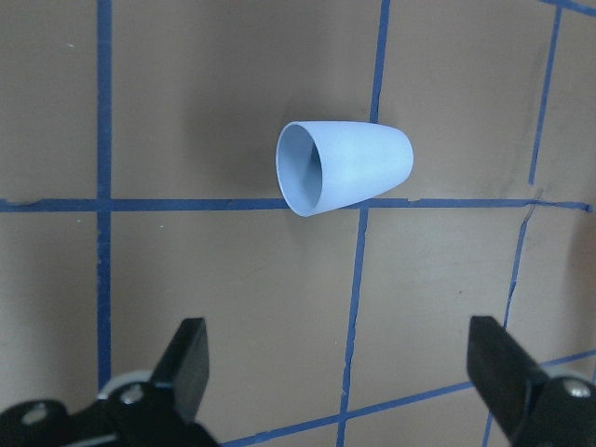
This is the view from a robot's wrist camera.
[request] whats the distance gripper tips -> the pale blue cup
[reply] I'd put it at 8.1 inches.
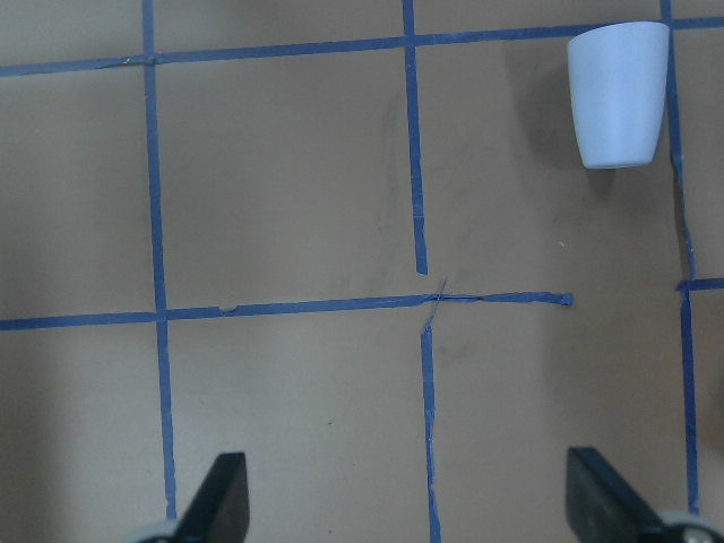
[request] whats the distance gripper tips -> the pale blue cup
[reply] I'd put it at 15.1 inches.
